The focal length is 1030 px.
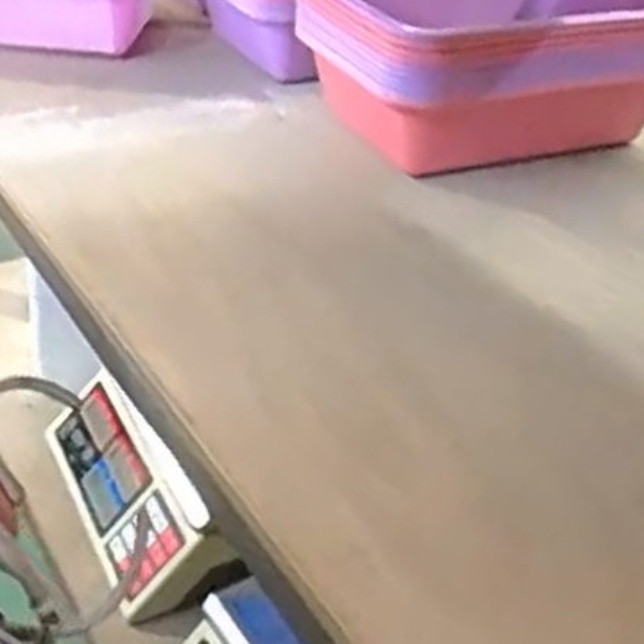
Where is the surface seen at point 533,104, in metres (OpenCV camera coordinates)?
(0.164, -0.169, 0.791)

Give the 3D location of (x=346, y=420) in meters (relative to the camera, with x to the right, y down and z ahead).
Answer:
(0.013, 0.054, 0.564)

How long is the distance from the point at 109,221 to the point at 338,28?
0.25m

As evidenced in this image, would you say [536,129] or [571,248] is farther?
[536,129]

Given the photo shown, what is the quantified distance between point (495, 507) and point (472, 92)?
0.34m

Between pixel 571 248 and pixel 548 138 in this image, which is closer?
pixel 571 248

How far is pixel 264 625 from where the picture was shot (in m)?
0.78

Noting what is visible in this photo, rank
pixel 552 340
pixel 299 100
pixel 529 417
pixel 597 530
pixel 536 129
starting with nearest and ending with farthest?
pixel 597 530 < pixel 529 417 < pixel 552 340 < pixel 536 129 < pixel 299 100

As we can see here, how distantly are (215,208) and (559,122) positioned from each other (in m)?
0.29

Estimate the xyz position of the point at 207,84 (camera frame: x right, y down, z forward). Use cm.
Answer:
(-11.0, -22.9, 97.5)

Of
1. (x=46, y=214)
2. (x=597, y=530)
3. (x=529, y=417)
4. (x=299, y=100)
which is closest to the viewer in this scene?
(x=597, y=530)

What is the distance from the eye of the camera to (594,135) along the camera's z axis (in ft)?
2.80

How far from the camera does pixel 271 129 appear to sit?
0.91m

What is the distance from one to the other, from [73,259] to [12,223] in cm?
9.5

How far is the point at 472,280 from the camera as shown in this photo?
71.1cm

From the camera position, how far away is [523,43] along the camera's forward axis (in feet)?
2.42

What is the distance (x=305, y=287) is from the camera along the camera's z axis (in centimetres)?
67.5

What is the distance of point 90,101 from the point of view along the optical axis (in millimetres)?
921

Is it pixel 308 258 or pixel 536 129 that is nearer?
pixel 308 258

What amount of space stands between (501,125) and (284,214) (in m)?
0.19

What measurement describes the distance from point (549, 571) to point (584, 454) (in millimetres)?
96

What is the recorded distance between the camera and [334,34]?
820 mm

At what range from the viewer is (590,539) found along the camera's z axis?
50.4cm
